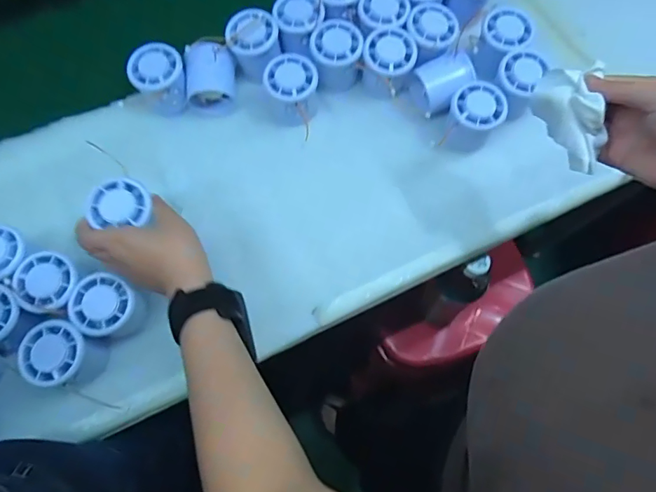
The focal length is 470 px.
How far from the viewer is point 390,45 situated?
0.497 m

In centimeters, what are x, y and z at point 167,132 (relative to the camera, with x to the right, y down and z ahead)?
(-18.1, -12.8, 52.9)

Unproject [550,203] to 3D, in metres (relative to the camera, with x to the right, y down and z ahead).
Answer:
(0.242, -0.046, 0.511)

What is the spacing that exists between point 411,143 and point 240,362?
1.025ft

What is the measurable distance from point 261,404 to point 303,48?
15.14 inches

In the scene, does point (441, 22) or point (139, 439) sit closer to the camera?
point (139, 439)

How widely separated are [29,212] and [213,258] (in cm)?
20.6

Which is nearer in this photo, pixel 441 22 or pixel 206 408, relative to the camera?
pixel 206 408

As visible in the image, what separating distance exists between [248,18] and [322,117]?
0.130m

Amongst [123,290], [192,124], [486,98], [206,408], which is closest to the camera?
[206,408]

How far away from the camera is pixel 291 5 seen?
515mm

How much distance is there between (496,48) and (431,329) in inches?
16.15

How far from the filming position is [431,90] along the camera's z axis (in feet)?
1.669

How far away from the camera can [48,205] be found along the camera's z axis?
50.6 cm

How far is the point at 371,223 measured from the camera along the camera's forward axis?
1.700 feet

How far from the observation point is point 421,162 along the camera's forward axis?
52.6 cm

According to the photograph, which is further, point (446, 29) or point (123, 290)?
point (446, 29)

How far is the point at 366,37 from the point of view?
504 mm

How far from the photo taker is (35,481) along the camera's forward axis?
1.112 ft

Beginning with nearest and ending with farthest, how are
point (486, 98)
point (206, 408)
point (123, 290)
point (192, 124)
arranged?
point (206, 408) < point (123, 290) < point (486, 98) < point (192, 124)

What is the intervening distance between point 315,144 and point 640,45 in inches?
18.81

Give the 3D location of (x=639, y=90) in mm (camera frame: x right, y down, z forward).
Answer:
(207, -103, 312)

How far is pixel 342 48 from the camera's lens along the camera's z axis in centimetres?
50.1
